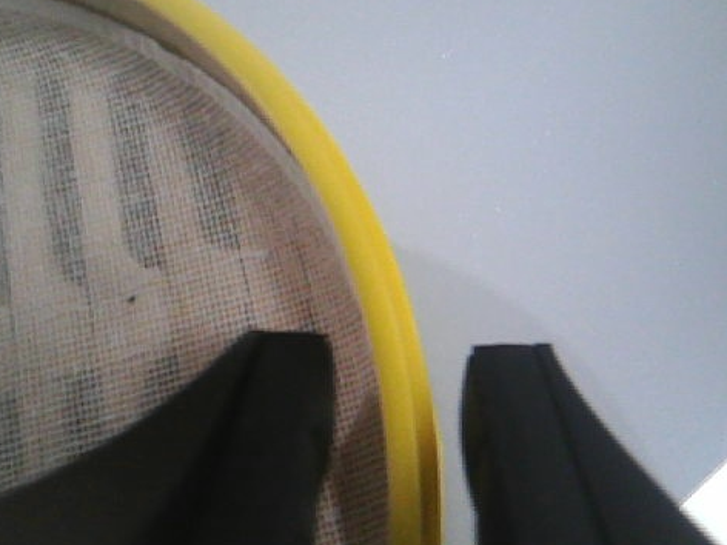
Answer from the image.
Input: quick q: the spot at (319, 33) under 14 cm from the cam? Yes or no?
Output: no
Input: What depth would a depth sensor at the camera report for the spot at (444, 387), in cm? Round it. Leave out the unit.
Output: 24
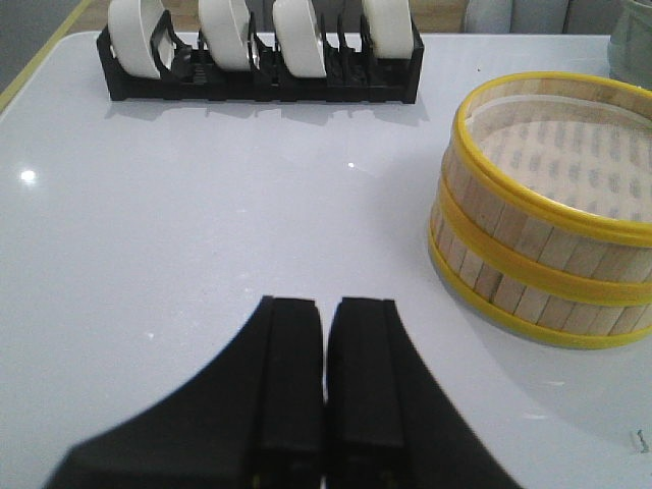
Input: quick q: the spot at (11, 272) under 90 cm from the cam? Yes or no?
Output: yes
Input: What depth would a depth sensor at the camera report for the spot at (276, 103), in cm? Round it. Leave out the unit.
Output: 67
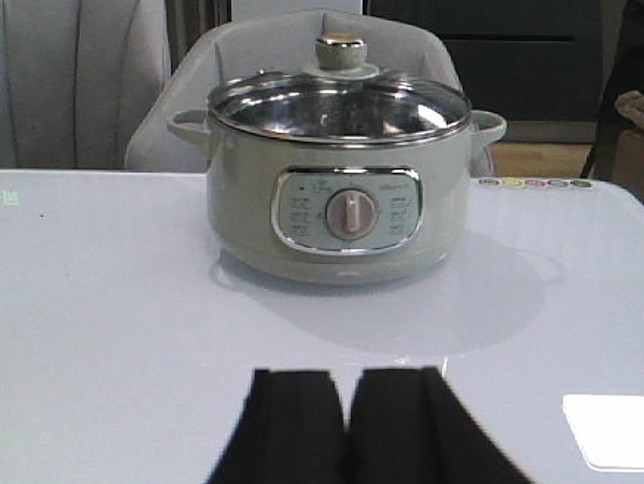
Input: quick q: the spot at (249, 118) under 30 cm from the cam? Yes or no?
Output: no
Input: What depth would a depth sensor at the camera report for the spot at (509, 236), in cm? Round it. Leave out the unit.
Output: 74
